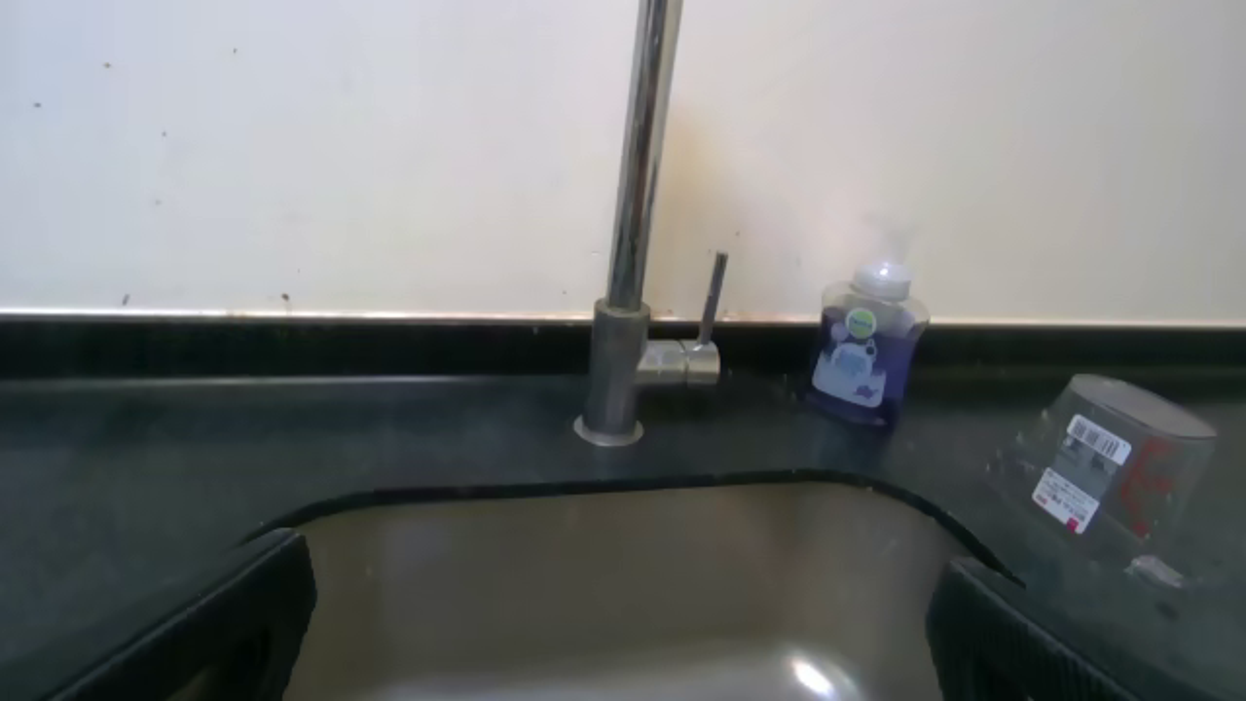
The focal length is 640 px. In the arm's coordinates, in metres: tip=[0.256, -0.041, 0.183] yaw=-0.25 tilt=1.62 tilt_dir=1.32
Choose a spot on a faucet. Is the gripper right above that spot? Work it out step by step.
Faucet: at (633, 363)
Going straight down, the gripper lands: below the image
Error right in the image ≈ 0.010 m
Error up in the image ≈ 0.298 m
Image right, in the arm's axes = (cos(yaw), sin(yaw)) = (cos(-0.25), sin(-0.25)) = (0.969, -0.247)
Image up, in the arm's axes = (-sin(yaw), cos(yaw)) = (0.247, 0.969)
Move = error right * image right + error up * image up = 0.010 * (0.969, -0.247) + 0.298 * (0.247, 0.969) = (0.083, 0.286) m
New position = tip + move = (0.256, -0.041) + (0.083, 0.286) = (0.339, 0.245) m
Distance to move = sqrt(0.083^2 + 0.286^2) = 0.298 m
Lined up (within 0.02 m)? 0.298 >= 0.02, so no
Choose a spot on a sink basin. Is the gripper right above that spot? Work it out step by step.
Sink basin: at (715, 592)
Going straight down, the gripper lands: below the image
Error right in the image ≈ 0.076 m
Error up in the image ≈ 0.258 m
Image right, in the arm's axes = (cos(yaw), sin(yaw)) = (cos(-0.25), sin(-0.25)) = (0.969, -0.247)
Image up, in the arm's axes = (-sin(yaw), cos(yaw)) = (0.247, 0.969)
Move = error right * image right + error up * image up = 0.076 * (0.969, -0.247) + 0.258 * (0.247, 0.969) = (0.137, 0.231) m
New position = tip + move = (0.256, -0.041) + (0.137, 0.231) = (0.393, 0.190) m
Distance to move = sqrt(0.137^2 + 0.231^2) = 0.269 m
Lined up (within 0.02 m)? 0.269 >= 0.02, so no
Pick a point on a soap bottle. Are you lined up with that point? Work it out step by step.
Soap bottle: at (877, 320)
Going straight down, the gripper lands: below the image
Error right in the image ≈ 0.196 m
Error up in the image ≈ 0.378 m
Image right, in the arm's axes = (cos(yaw), sin(yaw)) = (cos(-0.25), sin(-0.25)) = (0.969, -0.247)
Image up, in the arm's axes = (-sin(yaw), cos(yaw)) = (0.247, 0.969)
Move = error right * image right + error up * image up = 0.196 * (0.969, -0.247) + 0.378 * (0.247, 0.969) = (0.283, 0.318) m
New position = tip + move = (0.256, -0.041) + (0.283, 0.318) = (0.539, 0.277) m
Distance to move = sqrt(0.283^2 + 0.318^2) = 0.426 m
Lined up (within 0.02 m)? 0.426 >= 0.02, so no
